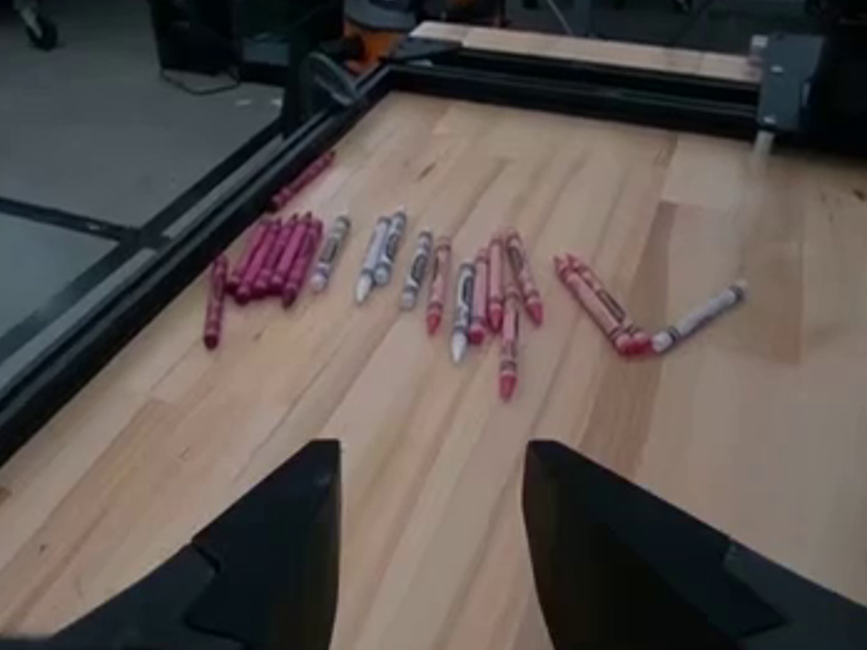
I'd like the distance from the camera to the grey crayon at (427, 237). I need it in m.
0.515 m.
